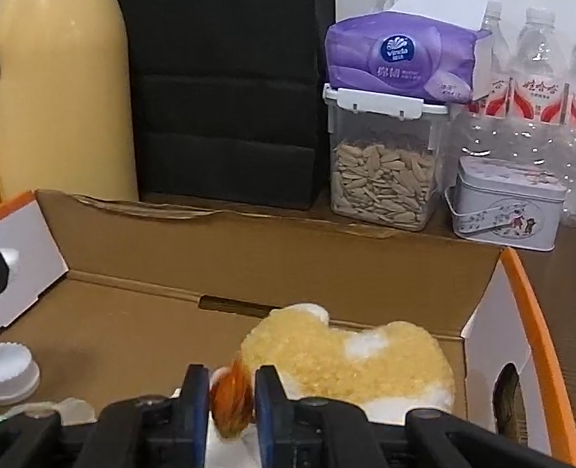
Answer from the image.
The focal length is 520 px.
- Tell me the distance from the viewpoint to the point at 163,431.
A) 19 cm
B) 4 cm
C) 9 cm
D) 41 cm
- C
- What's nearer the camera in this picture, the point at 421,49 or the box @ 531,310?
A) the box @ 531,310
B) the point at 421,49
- A
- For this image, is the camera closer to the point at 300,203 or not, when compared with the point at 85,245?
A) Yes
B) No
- B
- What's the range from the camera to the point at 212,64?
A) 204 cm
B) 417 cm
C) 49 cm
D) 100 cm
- C
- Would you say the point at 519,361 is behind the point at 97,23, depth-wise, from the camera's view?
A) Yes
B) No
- B
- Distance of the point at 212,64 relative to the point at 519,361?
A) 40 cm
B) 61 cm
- A
